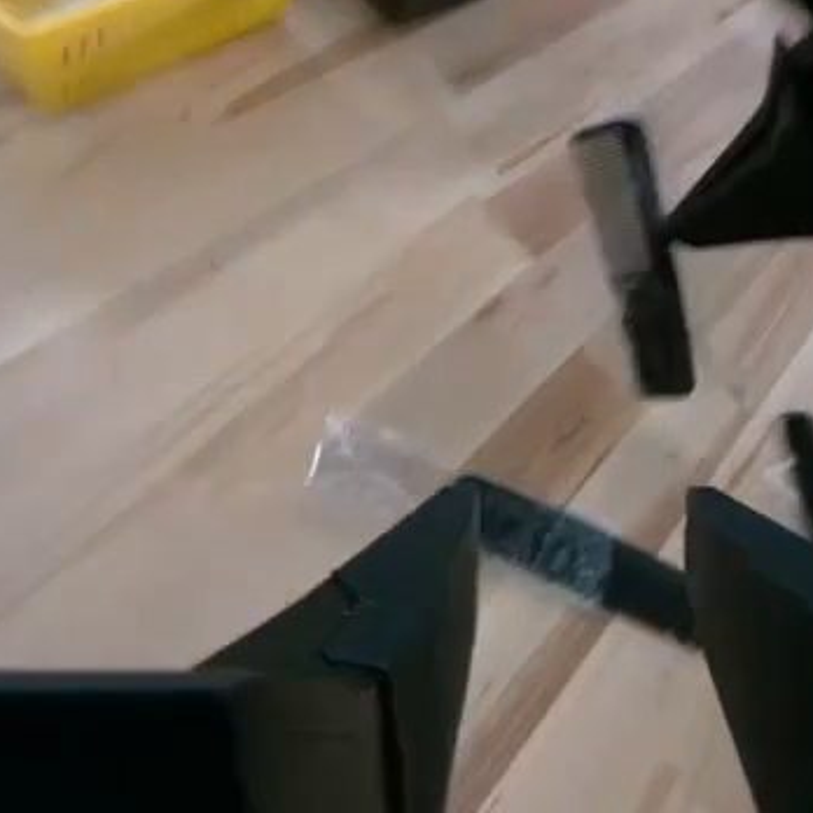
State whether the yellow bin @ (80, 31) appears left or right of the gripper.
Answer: left
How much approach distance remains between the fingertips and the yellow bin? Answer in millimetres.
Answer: 195
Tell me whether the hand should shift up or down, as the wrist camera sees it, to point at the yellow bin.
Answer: up
